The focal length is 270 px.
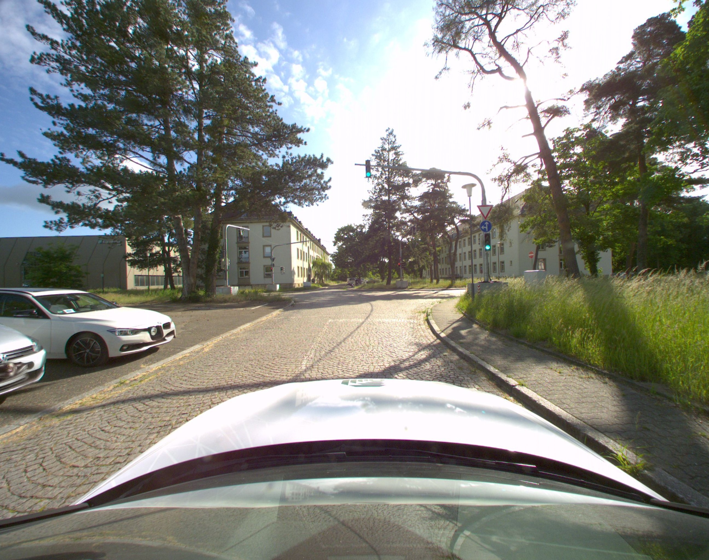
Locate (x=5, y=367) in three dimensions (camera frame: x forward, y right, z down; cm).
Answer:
(339, -451, 112)

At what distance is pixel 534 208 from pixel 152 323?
17351 millimetres

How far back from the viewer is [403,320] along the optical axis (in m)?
9.73

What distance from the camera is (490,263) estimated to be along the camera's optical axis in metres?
57.0

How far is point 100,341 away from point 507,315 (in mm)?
8921

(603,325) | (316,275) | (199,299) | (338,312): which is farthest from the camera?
(316,275)

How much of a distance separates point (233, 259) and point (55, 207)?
117 ft

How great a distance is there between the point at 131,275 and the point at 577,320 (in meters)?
60.8

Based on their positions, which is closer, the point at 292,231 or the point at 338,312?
the point at 338,312

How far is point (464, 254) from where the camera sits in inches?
2764

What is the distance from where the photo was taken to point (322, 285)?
194ft

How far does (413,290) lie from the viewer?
98.7 feet

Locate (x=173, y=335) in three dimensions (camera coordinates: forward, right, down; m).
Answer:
(6.58, -4.62, 1.40)

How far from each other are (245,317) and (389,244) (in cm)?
3238

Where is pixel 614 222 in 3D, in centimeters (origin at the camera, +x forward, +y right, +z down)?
(2017, 1939, -422)

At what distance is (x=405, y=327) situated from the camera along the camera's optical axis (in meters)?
8.48

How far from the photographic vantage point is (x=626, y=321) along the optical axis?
4047 mm

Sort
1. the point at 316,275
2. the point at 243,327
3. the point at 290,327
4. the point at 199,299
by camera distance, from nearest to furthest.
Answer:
the point at 290,327
the point at 243,327
the point at 199,299
the point at 316,275

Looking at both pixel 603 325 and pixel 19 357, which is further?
pixel 603 325

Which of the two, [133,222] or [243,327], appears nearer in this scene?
[243,327]

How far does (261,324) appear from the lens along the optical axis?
9.60m

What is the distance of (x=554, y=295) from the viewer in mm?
6299

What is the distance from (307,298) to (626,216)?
85.1 ft
